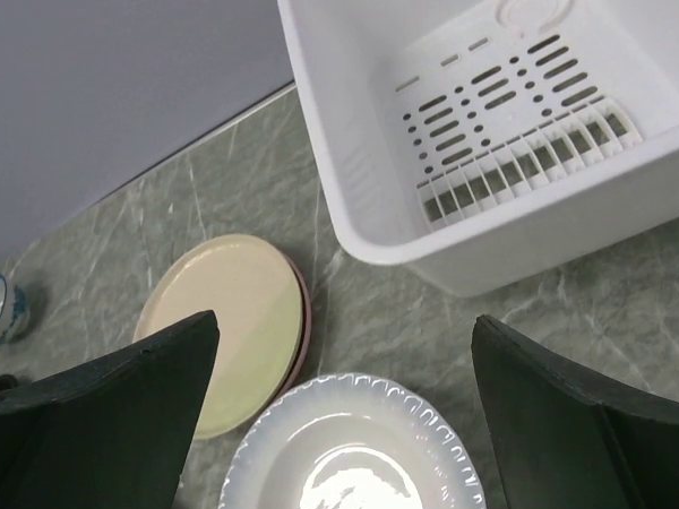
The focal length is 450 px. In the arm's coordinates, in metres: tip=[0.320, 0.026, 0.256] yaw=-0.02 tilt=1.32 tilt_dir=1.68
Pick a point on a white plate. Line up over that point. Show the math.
White plate: at (350, 460)
Where the gripper would land: (494, 404)
Gap right in the picture ≈ -0.112 m
Gap up in the picture ≈ -0.041 m
Picture right, in the arm's axes = (cos(yaw), sin(yaw)) = (cos(-0.02), sin(-0.02)) = (1.000, -0.020)
Picture up, in the arm's axes = (-sin(yaw), cos(yaw)) = (0.020, 1.000)
Move = gap right · picture right + gap up · picture up = -0.112 · (1.000, -0.020) + (-0.041) · (0.020, 1.000) = (-0.113, -0.039) m
Goal = tip + move = (0.320, 0.026) + (-0.113, -0.039) = (0.207, -0.013) m
Distance to move = √((-0.113)² + (-0.039)²) = 0.120 m
Lined up before the move (within 0.02 m)? 0.120 ≥ 0.02, so no
